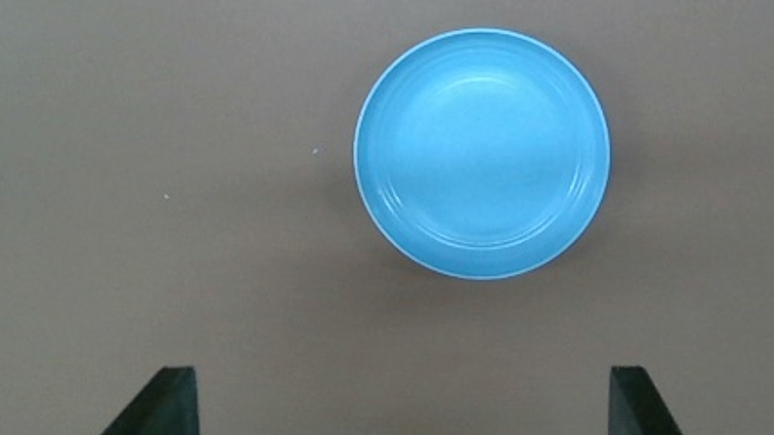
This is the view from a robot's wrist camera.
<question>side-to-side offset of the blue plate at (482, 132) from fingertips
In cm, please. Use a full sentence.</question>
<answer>The arm's lateral step to align the jaws with the blue plate at (482, 132) is 3.6 cm to the right.</answer>
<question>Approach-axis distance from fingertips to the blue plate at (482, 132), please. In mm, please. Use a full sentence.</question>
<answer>Depth-wise, along the approach, the blue plate at (482, 132) lies in front of the fingers by 394 mm.</answer>
